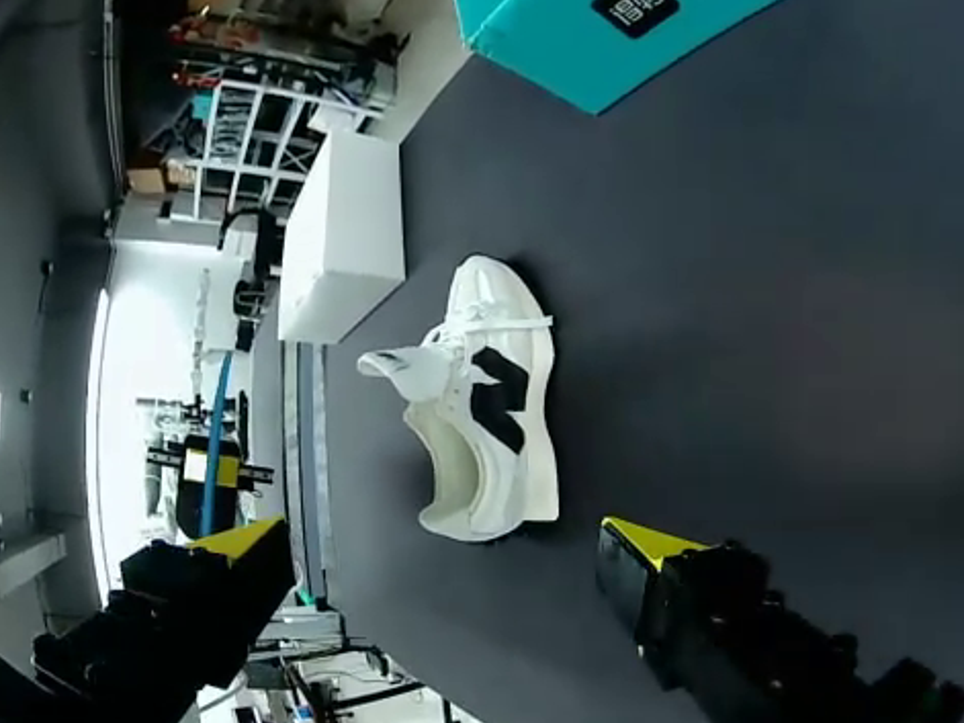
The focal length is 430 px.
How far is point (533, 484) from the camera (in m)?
0.377
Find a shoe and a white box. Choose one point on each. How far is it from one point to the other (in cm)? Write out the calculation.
Shoe: pixel (471, 381), depth ≈ 38.0 cm
White box: pixel (344, 263), depth ≈ 63.7 cm
Gap across the image ≈ 25.0 cm
Depth gap = 63.7 - 38.0 = 25.7 cm
Total distance = √(gap across the image² + depth gap²) = √(25.0² + 25.7²) = 35.9 cm
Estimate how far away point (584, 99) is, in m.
0.332
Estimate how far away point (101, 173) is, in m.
3.227
